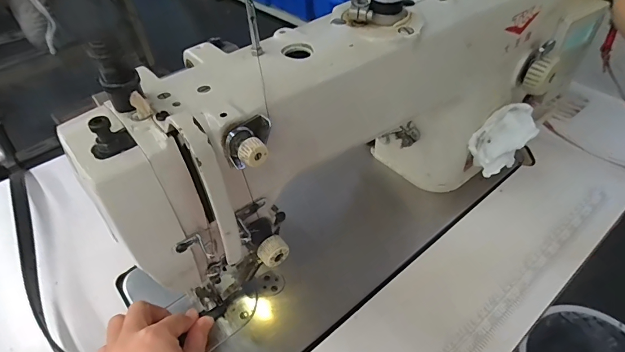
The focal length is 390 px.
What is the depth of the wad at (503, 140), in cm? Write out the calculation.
Edge pixels: (531, 106), (475, 165)
Real size ~ 8.7 cm
Size in the image = sqrt((531 - 475)**2 + (165 - 106)**2) = 81 px
Depth = focal length * real size / size in the image = 390 * 8.7 / 81 = 41.9 cm
